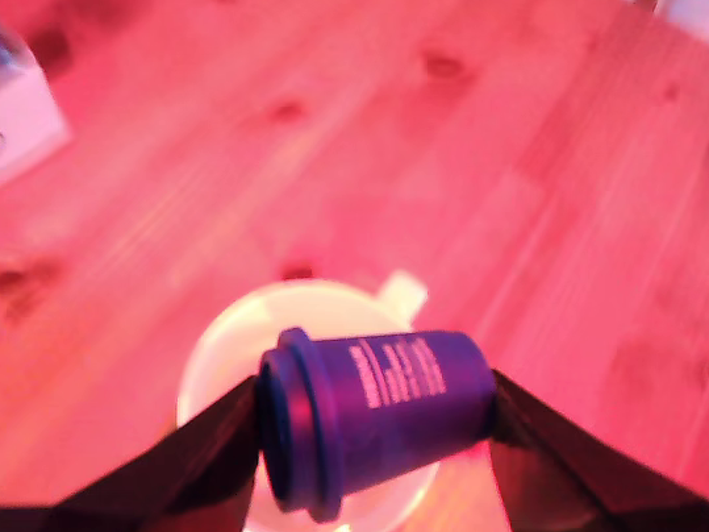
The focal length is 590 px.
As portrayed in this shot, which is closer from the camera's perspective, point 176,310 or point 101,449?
point 101,449

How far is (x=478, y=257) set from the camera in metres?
0.310

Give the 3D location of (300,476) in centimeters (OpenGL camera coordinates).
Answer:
(-0.9, -3.5, -9.9)

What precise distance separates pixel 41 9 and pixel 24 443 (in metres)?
0.248

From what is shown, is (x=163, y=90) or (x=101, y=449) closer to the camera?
(x=101, y=449)

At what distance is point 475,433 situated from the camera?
0.115 metres

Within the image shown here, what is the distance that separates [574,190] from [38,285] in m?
0.282

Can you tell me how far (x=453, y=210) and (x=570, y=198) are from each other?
0.234 feet

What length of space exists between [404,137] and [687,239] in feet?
0.554

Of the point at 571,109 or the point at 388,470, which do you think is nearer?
the point at 388,470

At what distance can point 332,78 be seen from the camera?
0.353 meters

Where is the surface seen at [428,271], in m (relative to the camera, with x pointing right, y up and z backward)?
(0.037, -0.003, -0.301)

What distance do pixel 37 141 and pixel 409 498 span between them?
23.8cm

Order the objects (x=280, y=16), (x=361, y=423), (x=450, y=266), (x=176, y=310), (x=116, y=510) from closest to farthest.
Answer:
(x=116, y=510)
(x=361, y=423)
(x=176, y=310)
(x=450, y=266)
(x=280, y=16)

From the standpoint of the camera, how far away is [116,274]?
27.4cm

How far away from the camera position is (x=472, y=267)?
30.7 cm

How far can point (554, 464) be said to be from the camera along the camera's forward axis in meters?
0.088

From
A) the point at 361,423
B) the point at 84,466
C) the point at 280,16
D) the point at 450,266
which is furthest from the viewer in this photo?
the point at 280,16

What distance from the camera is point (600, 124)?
0.369 m

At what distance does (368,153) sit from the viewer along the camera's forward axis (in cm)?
33.1

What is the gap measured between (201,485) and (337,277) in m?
0.204

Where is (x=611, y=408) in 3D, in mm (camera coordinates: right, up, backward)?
(121, -67, -283)

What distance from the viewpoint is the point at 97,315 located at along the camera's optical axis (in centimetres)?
26.4
